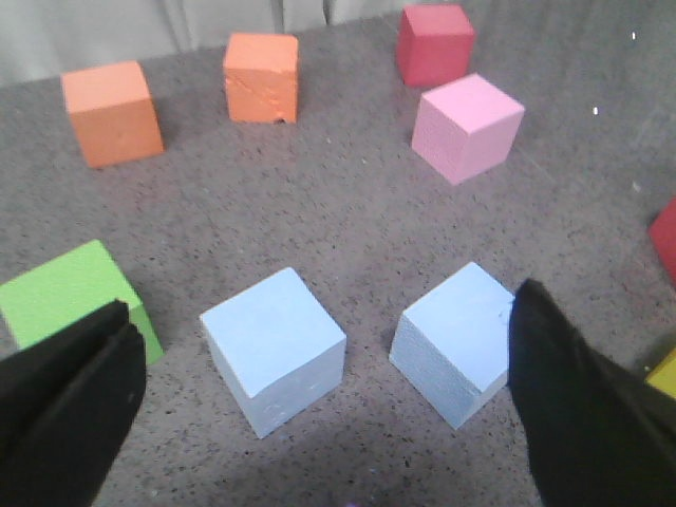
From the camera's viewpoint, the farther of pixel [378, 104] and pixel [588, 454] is pixel [378, 104].
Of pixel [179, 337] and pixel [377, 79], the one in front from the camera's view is pixel [179, 337].
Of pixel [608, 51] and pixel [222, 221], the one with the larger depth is pixel [608, 51].
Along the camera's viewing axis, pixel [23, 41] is 49.8 centimeters out.
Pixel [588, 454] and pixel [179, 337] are 30.2 centimeters apart.
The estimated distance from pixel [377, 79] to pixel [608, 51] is 27.9 centimeters.
